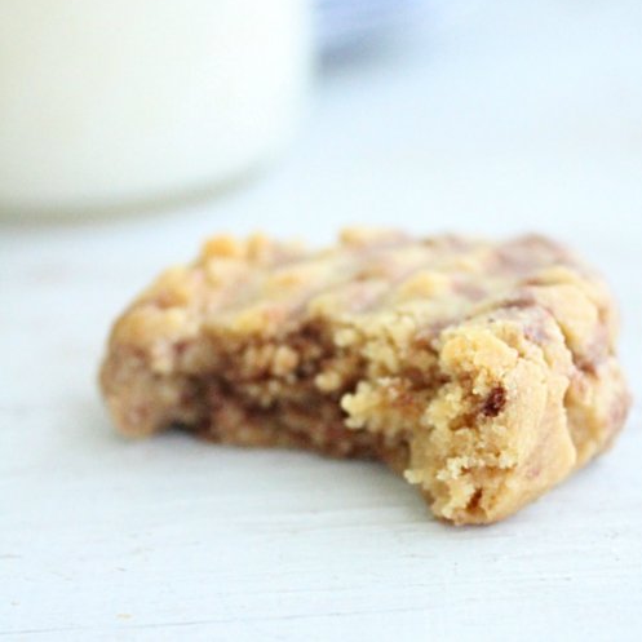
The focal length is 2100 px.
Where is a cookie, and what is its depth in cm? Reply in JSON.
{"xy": [384, 361], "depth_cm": 23.2}
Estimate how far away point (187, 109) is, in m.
0.30
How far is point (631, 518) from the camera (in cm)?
22.6
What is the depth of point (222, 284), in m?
0.25
